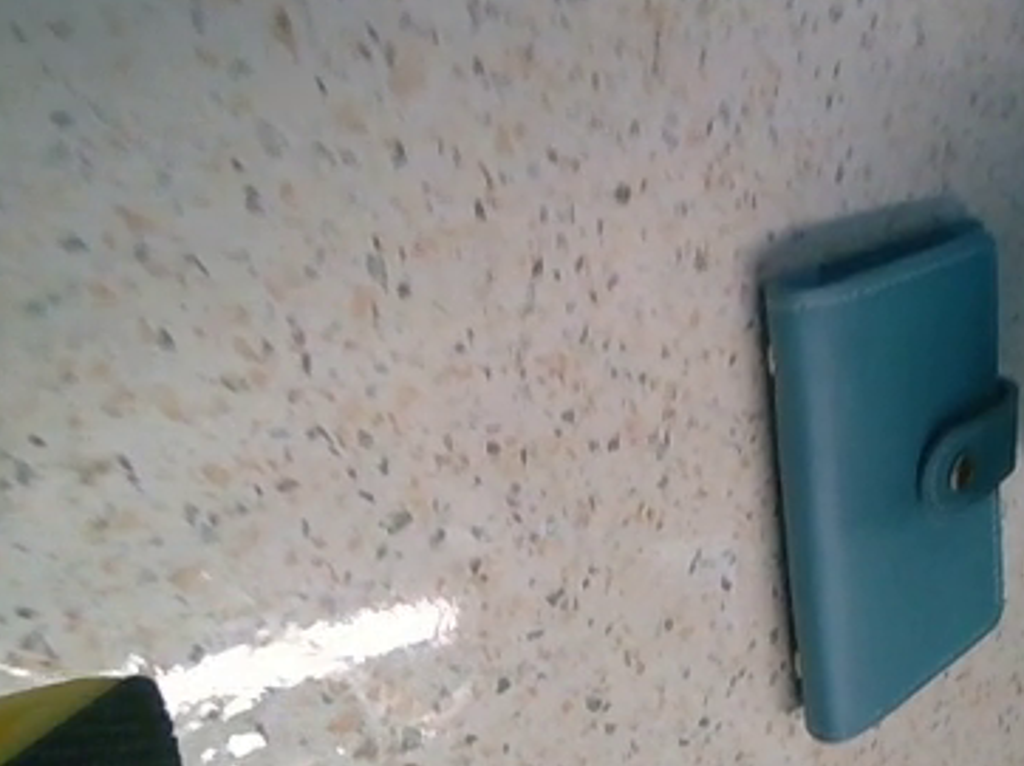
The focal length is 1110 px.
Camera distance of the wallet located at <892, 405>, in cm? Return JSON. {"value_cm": 24}
